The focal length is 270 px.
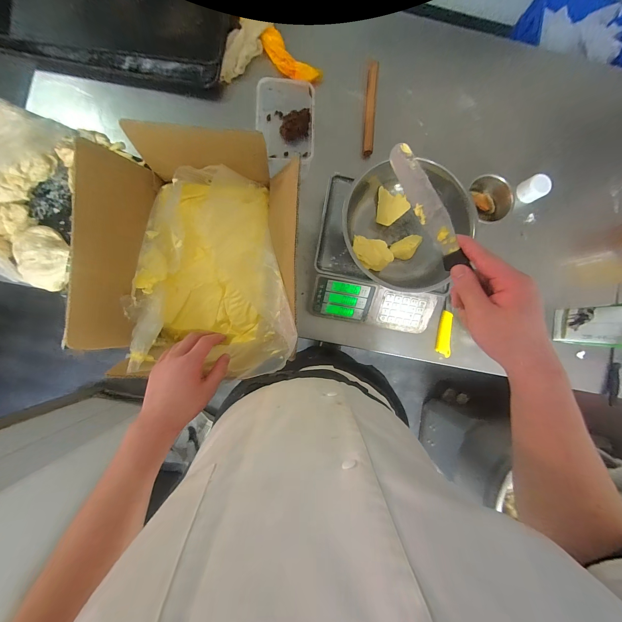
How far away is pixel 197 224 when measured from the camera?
568 millimetres

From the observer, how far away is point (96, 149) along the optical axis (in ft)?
1.594

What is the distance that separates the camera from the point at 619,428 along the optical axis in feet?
3.915

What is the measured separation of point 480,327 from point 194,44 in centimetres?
101.3

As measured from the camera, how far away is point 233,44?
2.386 ft

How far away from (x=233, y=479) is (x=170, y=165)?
1.917ft

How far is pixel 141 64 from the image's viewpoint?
2.416 ft

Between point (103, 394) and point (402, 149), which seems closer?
point (402, 149)

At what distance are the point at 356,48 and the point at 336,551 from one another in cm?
97.3

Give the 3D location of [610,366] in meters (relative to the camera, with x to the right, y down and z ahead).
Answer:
(0.905, 0.167, 0.805)

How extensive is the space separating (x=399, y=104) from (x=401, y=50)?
11.7cm

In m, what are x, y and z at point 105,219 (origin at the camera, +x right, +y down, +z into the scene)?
(-0.395, -0.175, 0.511)

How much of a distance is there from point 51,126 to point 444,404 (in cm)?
194.7

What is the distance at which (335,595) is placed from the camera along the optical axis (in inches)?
5.82

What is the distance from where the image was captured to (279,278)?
0.505 metres

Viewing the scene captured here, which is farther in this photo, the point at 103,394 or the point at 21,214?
the point at 103,394

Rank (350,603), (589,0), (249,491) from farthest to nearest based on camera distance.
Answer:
(589,0) > (249,491) > (350,603)

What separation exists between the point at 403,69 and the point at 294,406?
90.5 cm

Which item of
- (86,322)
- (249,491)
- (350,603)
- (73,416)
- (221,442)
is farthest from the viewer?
(73,416)

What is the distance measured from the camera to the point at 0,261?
666 mm

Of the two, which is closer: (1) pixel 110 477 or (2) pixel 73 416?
(1) pixel 110 477

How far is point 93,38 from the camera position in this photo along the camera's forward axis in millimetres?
725

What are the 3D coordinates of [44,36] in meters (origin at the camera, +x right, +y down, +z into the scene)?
(-0.716, -0.738, 0.714)
